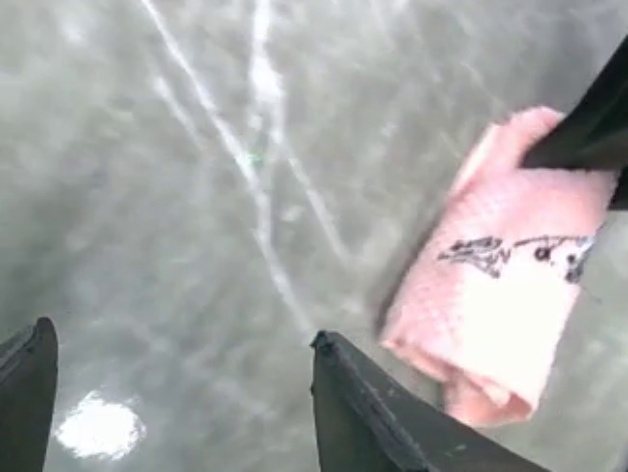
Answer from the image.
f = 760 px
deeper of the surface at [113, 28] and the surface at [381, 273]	The surface at [381, 273].
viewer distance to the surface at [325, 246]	0.319 metres.
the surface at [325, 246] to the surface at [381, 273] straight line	0.029 metres.
